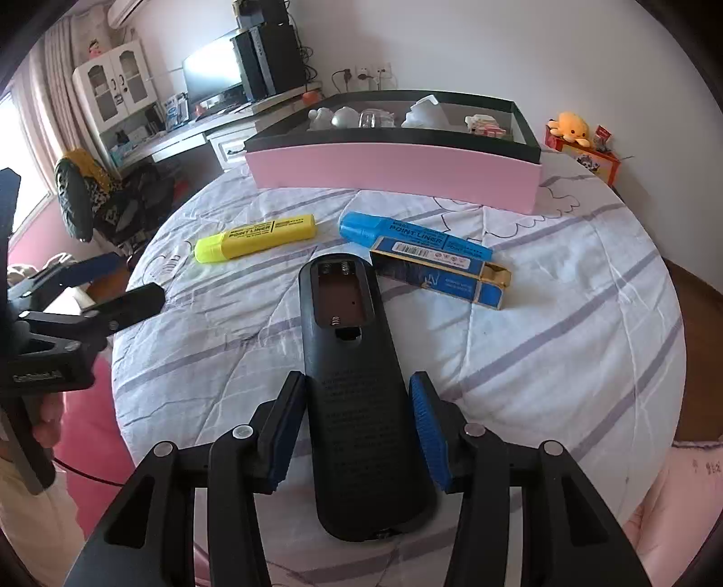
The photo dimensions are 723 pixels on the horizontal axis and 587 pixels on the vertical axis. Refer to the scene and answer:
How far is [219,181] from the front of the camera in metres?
0.316

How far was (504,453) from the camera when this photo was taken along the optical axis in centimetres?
6.2

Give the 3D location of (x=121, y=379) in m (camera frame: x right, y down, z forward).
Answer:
(-0.169, 0.050, 0.143)

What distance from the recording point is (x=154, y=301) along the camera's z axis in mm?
121

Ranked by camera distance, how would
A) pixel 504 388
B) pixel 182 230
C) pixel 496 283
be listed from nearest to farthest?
pixel 504 388, pixel 496 283, pixel 182 230

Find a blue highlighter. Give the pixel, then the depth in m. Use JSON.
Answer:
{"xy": [406, 233], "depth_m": 0.158}

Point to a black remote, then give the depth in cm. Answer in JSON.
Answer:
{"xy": [352, 343], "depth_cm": 11.9}

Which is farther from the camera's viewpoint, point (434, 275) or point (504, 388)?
point (434, 275)

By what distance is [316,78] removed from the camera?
1041mm

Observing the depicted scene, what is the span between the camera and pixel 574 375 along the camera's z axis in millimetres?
103

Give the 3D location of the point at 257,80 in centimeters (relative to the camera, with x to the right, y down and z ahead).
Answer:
(-42.0, -98.4, 83.5)

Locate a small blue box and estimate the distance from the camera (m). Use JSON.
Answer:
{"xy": [443, 278], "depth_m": 0.142}

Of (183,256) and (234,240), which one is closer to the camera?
(234,240)

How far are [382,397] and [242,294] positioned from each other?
4.59 inches

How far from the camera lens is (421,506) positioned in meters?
0.077

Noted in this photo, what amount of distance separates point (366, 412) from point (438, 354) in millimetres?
48

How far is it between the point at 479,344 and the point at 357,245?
0.103 m

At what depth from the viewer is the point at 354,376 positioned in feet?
0.356

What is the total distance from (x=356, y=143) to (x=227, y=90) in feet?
5.158

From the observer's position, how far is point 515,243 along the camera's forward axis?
0.165 meters

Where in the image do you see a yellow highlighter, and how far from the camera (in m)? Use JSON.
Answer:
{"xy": [257, 237], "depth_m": 0.191}
